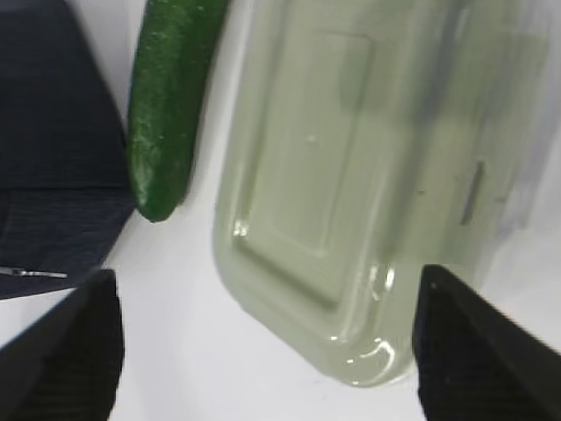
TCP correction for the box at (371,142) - Right 3 cm and up 2 cm
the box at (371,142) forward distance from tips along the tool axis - 6 cm
